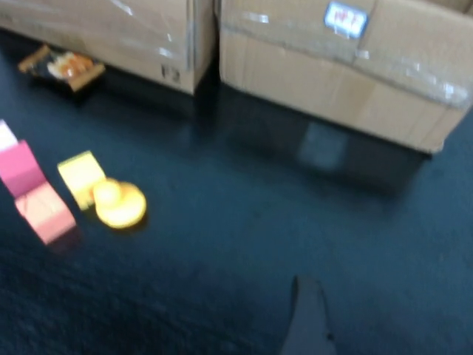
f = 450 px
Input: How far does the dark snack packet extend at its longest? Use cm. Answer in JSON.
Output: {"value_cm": 9}
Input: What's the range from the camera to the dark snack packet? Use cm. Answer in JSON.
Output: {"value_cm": 55}
